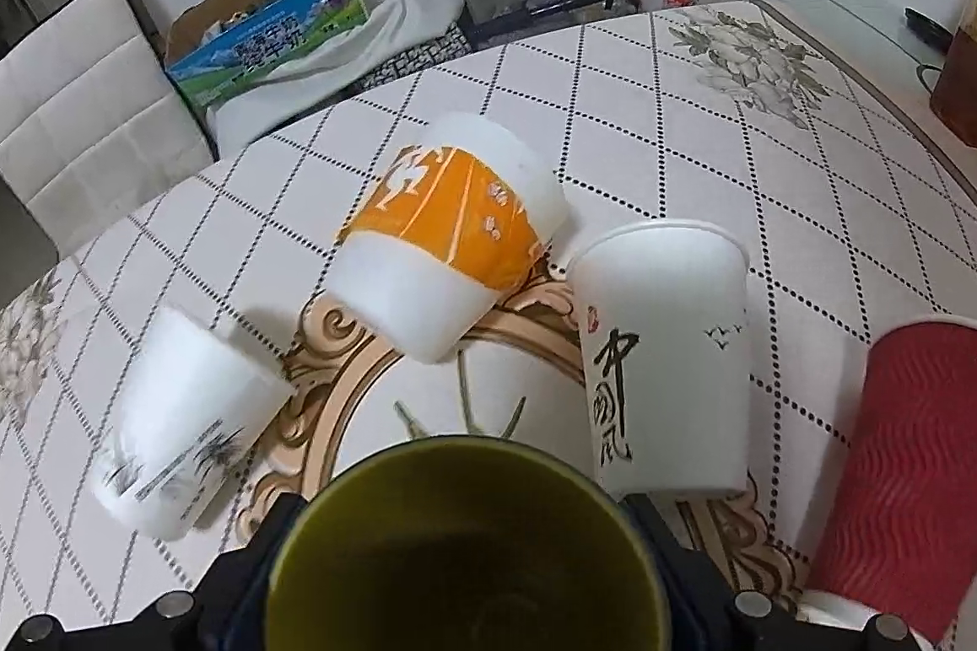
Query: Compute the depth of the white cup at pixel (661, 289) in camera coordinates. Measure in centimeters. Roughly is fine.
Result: about 16 centimeters
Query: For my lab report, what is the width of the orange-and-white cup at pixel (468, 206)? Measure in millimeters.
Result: about 92 millimeters
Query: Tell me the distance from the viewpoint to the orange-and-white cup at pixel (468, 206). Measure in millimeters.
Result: about 181 millimeters
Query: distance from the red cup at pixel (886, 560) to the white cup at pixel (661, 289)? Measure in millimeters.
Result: about 117 millimeters
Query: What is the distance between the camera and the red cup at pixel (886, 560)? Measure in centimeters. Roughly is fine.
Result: about 11 centimeters
